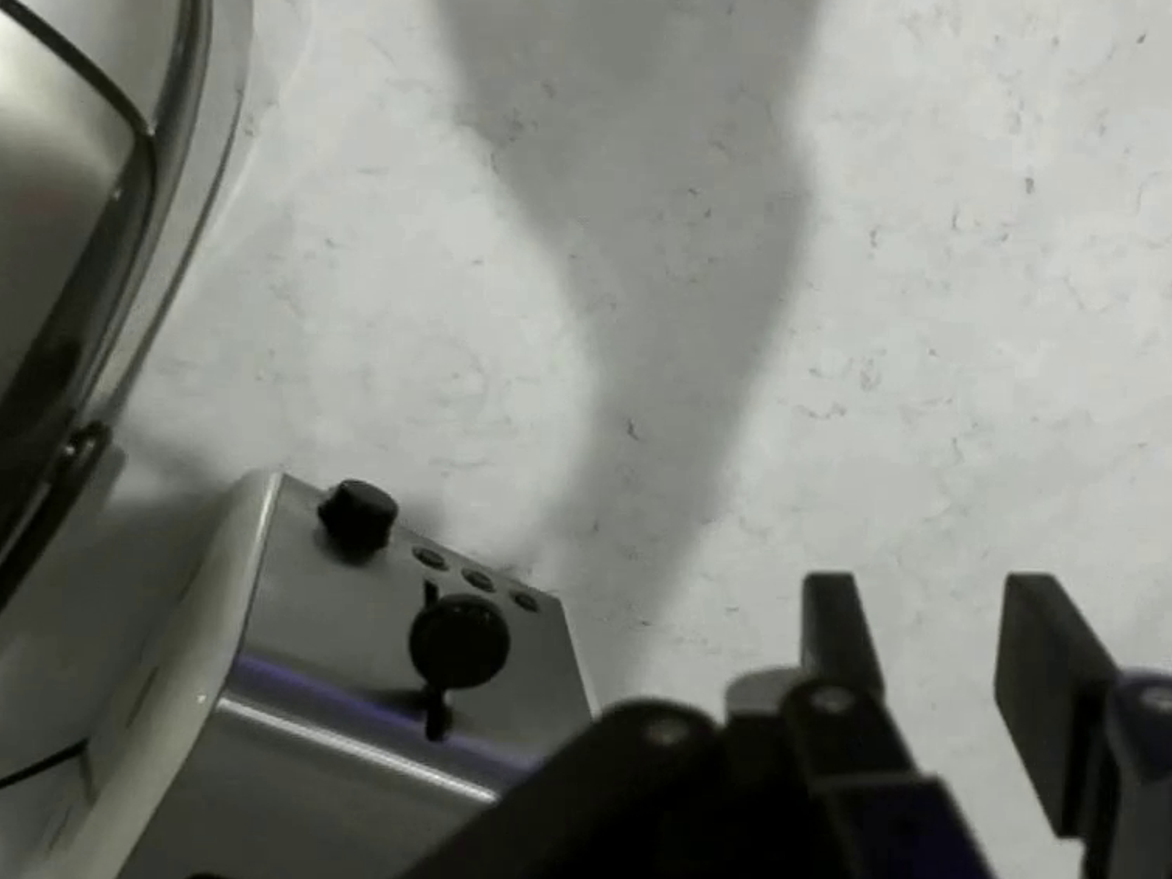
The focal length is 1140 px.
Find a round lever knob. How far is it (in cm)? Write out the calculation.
Pixel: (461, 639)
Edges: (411, 649), (509, 633)
Span in the image = sqrt((509 - 411)**2 + (649 - 633)**2) = 99 px
Actual span ~ 3.1 cm
Distance = focal length * actual span / span in the image = 1140 * 3.1 / 99 = 35.7 cm
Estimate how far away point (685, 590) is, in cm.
55.1
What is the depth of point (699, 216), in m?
0.479
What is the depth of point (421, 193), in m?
0.448
